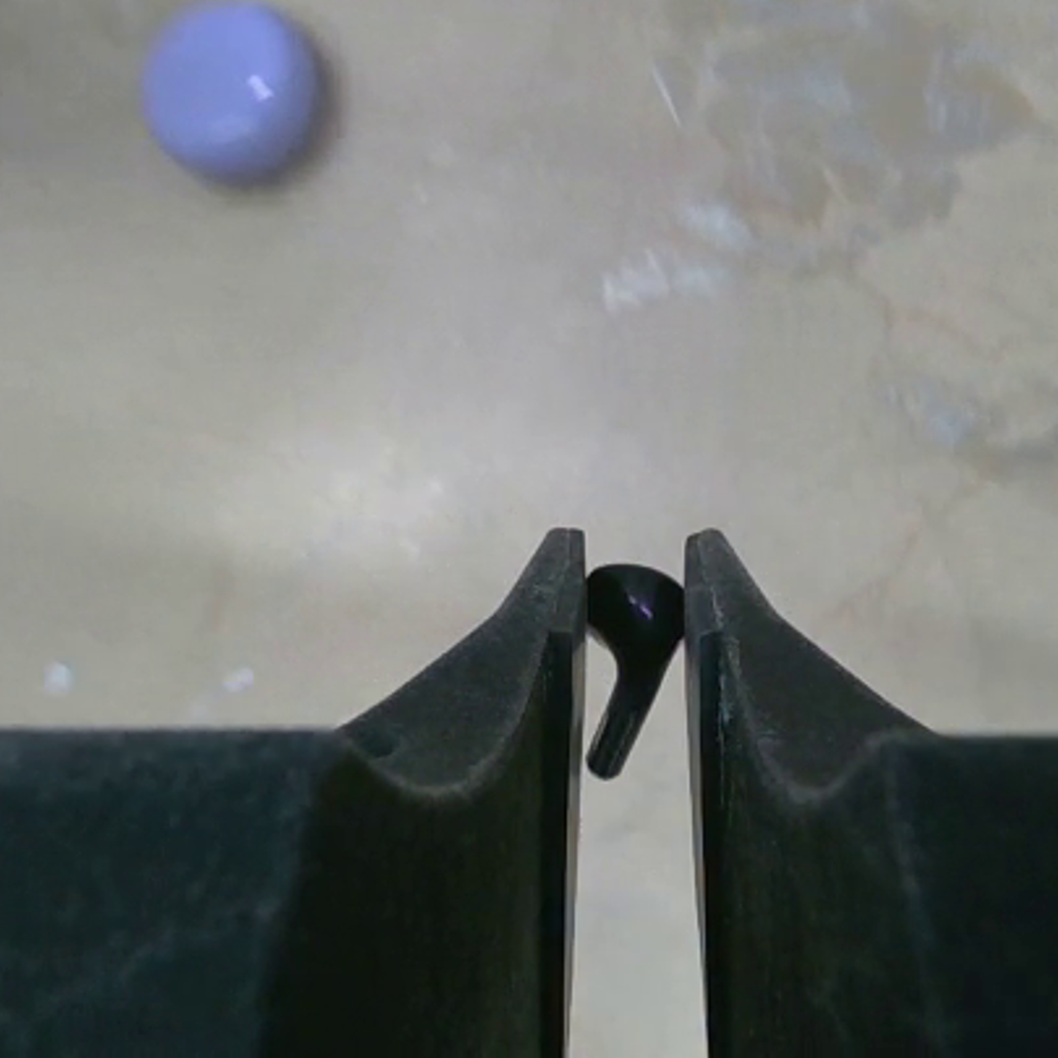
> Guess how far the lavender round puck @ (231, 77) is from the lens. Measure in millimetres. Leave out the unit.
272
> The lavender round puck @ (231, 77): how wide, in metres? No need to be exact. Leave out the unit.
0.05
